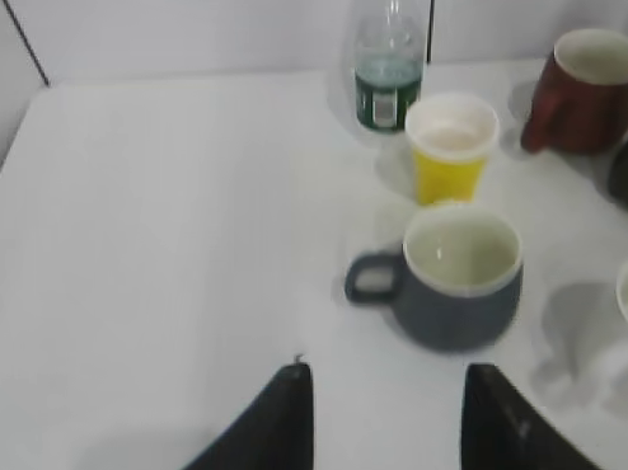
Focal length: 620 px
Q1. With respect to the gripper, is the cup @ [453, 295] located on the left or on the right?
[A] right
[B] left
A1. A

